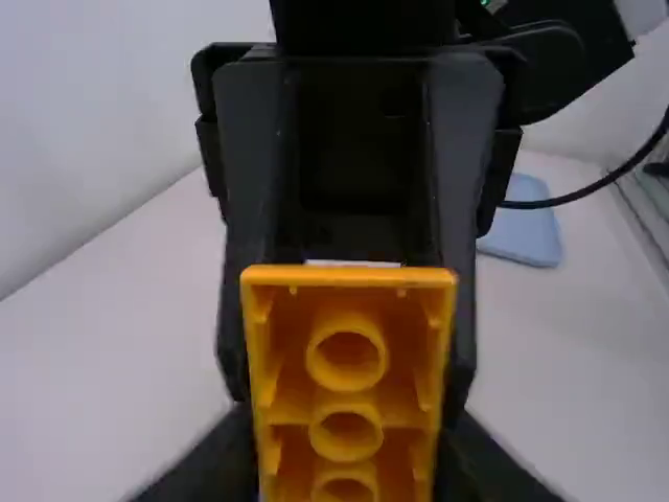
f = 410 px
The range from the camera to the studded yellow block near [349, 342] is 7.2 cm.
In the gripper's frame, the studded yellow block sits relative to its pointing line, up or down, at 2.7 cm up.
